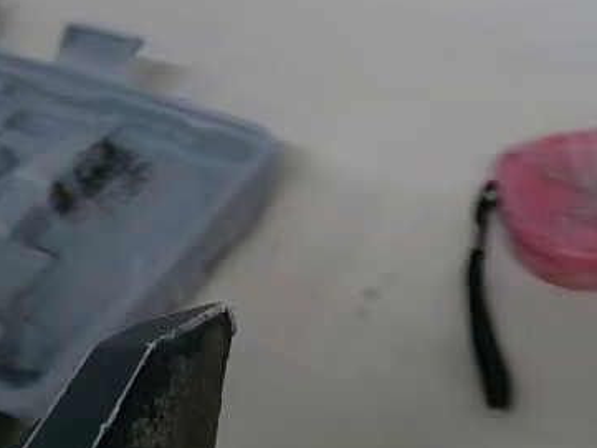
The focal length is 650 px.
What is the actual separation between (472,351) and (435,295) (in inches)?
1.00

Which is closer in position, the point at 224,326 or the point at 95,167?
the point at 224,326

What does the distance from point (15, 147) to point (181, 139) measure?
0.236ft

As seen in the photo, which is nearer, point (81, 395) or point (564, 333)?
point (81, 395)

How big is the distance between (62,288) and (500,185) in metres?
0.153

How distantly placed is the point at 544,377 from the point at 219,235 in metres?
0.117

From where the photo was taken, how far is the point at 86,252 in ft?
0.809

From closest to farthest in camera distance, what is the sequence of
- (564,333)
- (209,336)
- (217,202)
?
(209,336) → (564,333) → (217,202)

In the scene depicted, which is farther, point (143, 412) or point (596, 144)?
point (596, 144)

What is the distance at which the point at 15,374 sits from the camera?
20.2cm

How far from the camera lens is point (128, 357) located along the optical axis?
2.86 inches

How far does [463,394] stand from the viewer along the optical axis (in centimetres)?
17.8

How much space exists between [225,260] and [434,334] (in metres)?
0.081

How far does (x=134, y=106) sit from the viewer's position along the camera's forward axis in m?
0.290

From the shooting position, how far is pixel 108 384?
0.069m

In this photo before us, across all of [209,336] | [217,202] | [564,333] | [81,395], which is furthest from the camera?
[217,202]

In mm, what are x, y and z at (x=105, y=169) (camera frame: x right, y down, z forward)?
(-76, -21, 273)

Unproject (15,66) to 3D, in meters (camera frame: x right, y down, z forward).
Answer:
(-0.126, -0.070, 0.321)

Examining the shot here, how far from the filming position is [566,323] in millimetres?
189

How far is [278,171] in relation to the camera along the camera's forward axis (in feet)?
0.874

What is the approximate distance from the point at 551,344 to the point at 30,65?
0.842ft

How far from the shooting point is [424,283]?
0.694ft

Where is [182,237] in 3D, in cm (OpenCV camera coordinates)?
(-3.8, 0.5, 22.4)
